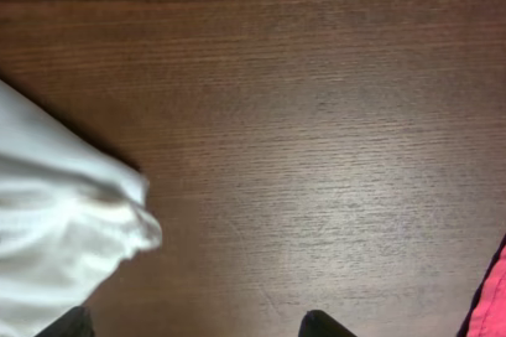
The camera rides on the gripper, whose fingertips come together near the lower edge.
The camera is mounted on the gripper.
remaining TCP advance to the white cloth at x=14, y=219 (millimeters) ... 124
required lateral move for the white cloth ... left
